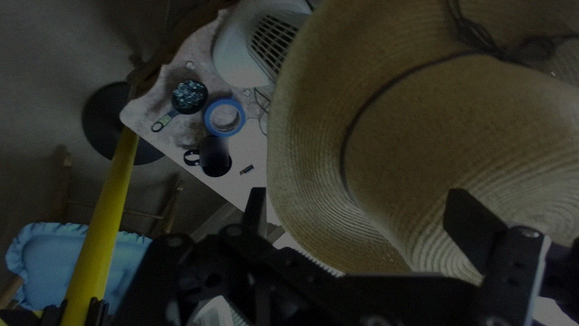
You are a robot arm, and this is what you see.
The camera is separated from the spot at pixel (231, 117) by 36.3 in.
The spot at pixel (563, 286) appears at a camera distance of 4.4 in.
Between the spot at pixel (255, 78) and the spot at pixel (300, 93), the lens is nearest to the spot at pixel (300, 93).
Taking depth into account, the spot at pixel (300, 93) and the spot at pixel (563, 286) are 7.9 in apart.
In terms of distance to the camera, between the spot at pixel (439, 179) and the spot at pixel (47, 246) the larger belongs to the spot at pixel (47, 246).
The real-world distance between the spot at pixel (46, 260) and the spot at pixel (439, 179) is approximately 46.5 in.
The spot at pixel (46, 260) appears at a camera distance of 39.2 in.
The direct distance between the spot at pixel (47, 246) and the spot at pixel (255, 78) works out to 31.5 in.
